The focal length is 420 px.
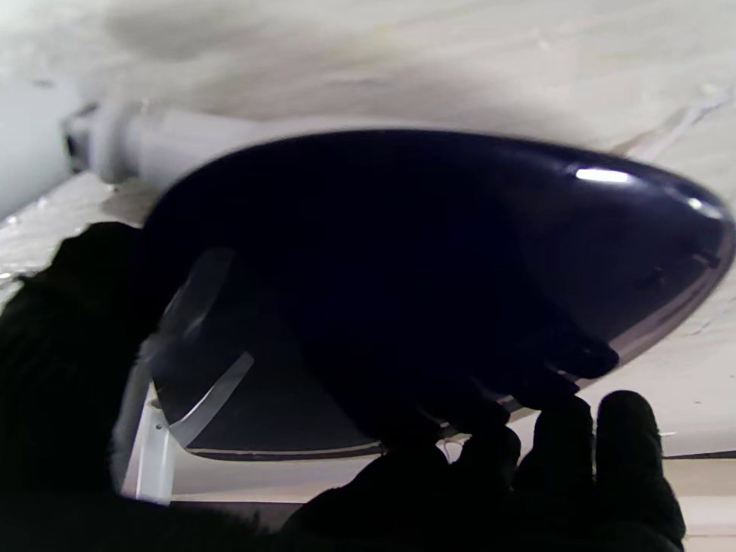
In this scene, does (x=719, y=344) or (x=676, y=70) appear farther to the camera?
(x=719, y=344)

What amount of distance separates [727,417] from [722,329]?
0.533 ft

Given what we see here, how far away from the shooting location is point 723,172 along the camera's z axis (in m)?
0.085

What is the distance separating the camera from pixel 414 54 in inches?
2.61

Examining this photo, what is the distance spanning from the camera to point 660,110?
0.073 m

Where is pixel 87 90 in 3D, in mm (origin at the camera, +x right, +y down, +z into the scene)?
(-46, -30, 71)

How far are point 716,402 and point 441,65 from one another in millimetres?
267

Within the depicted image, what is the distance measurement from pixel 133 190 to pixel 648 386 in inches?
8.83

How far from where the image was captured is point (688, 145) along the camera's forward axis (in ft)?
0.260

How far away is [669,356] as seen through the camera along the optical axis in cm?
16.8

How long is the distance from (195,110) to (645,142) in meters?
0.084

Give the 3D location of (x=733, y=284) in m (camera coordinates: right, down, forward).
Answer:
(0.114, 0.002, 0.122)

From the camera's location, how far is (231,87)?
0.234 ft

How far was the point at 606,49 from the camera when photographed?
0.212ft

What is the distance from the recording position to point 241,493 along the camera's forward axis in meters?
0.452

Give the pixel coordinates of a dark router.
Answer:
(444, 284)

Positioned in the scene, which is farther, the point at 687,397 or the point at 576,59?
the point at 687,397
